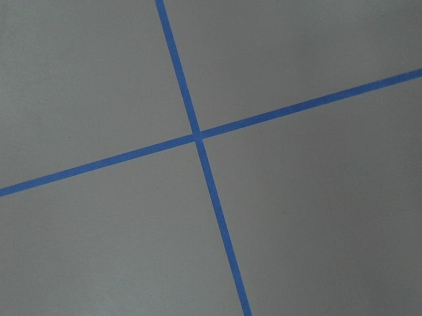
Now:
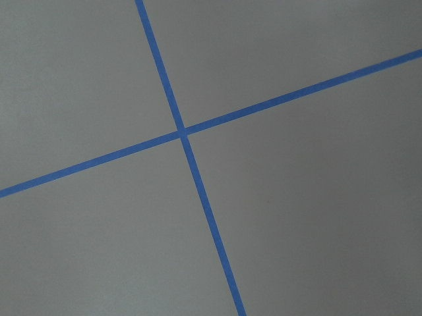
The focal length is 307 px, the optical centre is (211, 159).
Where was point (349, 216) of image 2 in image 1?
[366, 230]
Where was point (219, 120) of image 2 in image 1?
[237, 124]
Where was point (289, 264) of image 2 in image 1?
[302, 275]
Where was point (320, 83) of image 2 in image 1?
[343, 90]
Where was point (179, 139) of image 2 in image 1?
[193, 143]
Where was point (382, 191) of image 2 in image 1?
[401, 205]
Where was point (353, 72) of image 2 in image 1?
[378, 81]
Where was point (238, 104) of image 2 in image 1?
[257, 108]
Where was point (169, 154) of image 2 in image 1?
[182, 157]
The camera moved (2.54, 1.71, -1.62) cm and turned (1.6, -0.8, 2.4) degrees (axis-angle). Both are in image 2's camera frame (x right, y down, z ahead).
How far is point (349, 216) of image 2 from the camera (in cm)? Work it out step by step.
In image 1: (366, 230)
Lens distortion: small
Corrected for the turn = (366, 230) rotated by (-1.6, 0.8, -2.4) degrees = (376, 233)
Disparity in x = 376 − 349 = 27 px
Pixels from centre = 376 − 211 = 165 px
Depth = (focal length × move right − pixels from centre × move ahead) ÷ disparity = (307 × 2.54 − 165 × (-1.62)) ÷ 27 = (779.78 − (-267.3)) ÷ 27 = 1047.08 ÷ 27 = 38.8 cm
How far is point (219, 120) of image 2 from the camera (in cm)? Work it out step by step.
In image 1: (237, 124)
Lens distortion: small
Corrected for the turn = (237, 124) rotated by (-1.6, 0.8, -2.4) degrees = (240, 131)
Disparity in x = 240 − 219 = 21 px
Pixels from centre = 240 − 211 = 29 px
Depth = (focal length × move right − pixels from centre × move ahead) ÷ disparity = (307 × 2.54 − 29 × (-1.62)) ÷ 21 = (779.78 − (-46.98)) ÷ 21 = 826.76 ÷ 21 = 39.4 cm
